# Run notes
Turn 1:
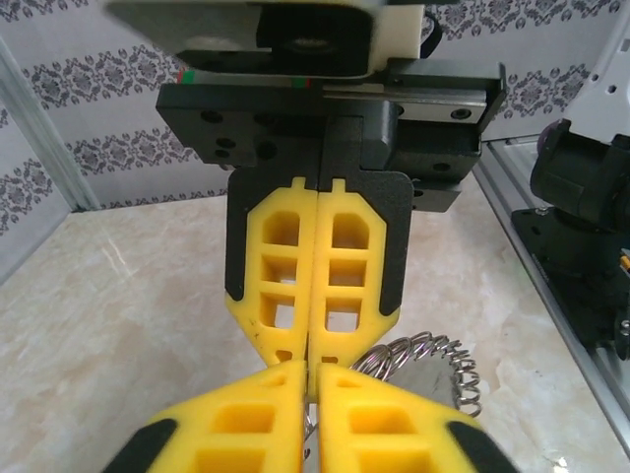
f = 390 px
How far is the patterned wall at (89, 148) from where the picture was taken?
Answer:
72.1 centimeters
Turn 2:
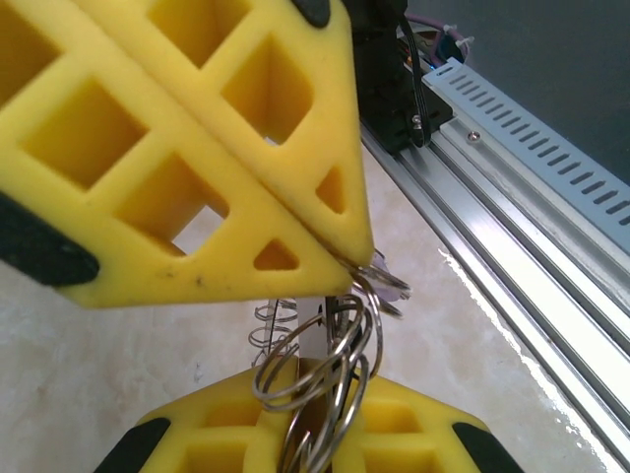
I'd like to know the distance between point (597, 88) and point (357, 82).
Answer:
20.5 centimeters
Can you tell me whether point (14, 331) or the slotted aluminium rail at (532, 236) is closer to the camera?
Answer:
The slotted aluminium rail at (532, 236)
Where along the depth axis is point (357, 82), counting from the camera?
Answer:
36.9 centimeters
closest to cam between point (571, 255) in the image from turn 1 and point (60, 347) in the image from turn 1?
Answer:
Point (571, 255) in the image from turn 1
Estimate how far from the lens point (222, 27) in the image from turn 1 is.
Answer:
7.7 centimeters
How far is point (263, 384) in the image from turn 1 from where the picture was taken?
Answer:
7.7 centimeters
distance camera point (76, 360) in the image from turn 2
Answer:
34.1 centimeters
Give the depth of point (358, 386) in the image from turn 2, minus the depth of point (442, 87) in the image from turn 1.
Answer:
-4.3 centimeters
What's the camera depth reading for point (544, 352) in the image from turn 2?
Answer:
24.0 centimeters
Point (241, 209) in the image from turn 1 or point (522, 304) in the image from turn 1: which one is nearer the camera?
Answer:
Point (241, 209) in the image from turn 1
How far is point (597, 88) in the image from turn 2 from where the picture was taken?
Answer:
32.7 centimeters
